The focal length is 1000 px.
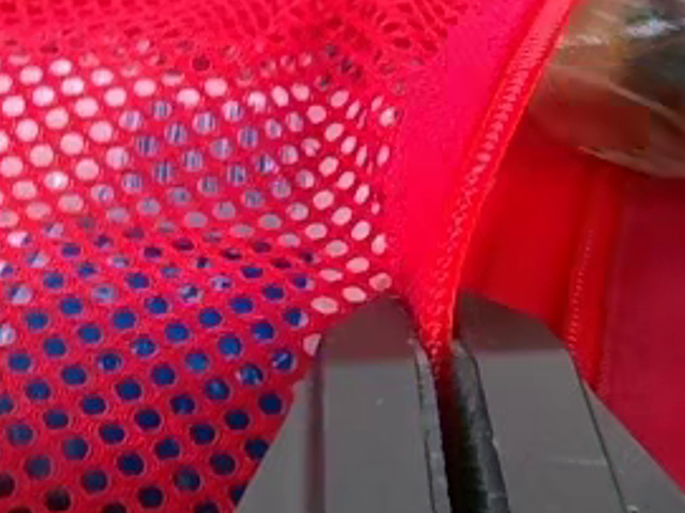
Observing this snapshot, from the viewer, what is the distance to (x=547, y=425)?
68 millimetres

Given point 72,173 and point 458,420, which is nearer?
point 458,420

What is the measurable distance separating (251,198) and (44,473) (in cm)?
4.0

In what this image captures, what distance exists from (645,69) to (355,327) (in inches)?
2.39

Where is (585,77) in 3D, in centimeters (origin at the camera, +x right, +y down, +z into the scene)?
(3.0, -2.2, 12.2)

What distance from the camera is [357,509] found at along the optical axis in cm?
6.3

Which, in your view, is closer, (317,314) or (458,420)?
(458,420)

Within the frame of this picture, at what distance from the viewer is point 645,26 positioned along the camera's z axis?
12.0cm

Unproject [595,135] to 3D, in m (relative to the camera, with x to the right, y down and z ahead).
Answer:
(0.033, -0.016, 0.129)

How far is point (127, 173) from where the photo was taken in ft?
0.38

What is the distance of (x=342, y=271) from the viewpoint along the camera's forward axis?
0.11 m

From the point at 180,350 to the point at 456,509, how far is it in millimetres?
42

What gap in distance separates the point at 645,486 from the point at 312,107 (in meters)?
0.07

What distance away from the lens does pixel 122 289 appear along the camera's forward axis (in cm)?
10.6

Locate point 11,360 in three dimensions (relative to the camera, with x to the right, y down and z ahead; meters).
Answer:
(-0.033, 0.010, 0.100)

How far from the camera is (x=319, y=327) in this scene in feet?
0.34

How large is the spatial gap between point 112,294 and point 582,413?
0.181 ft

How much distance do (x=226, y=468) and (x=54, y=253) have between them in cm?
3.1

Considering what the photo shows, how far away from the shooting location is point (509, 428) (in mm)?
68

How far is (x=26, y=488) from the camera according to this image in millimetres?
94
